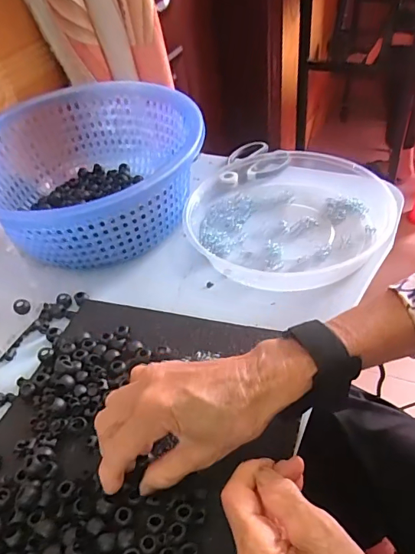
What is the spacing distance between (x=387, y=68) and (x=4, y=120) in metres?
1.347

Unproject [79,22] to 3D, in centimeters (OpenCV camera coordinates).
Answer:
(-15.0, -29.4, 62.8)

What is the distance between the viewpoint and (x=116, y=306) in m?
0.478

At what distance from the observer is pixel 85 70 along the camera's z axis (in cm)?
66.8

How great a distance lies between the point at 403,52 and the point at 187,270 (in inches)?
54.15

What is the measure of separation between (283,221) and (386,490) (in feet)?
1.057

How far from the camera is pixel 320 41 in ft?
6.565

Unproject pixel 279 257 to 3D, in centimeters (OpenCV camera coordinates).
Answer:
(8.4, -1.2, 50.8)

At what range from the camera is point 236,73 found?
1.815m

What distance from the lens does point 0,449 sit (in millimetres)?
357

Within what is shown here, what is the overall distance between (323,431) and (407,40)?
1500 mm

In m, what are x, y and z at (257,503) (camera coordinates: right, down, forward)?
(0.032, 0.142, 0.253)

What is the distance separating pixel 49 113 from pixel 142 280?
288 millimetres

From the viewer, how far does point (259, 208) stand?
1.923 ft

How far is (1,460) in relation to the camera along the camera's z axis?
349 mm

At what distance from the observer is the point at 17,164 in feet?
2.109

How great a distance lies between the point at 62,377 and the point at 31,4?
50.0 centimetres

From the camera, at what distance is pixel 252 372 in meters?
0.285
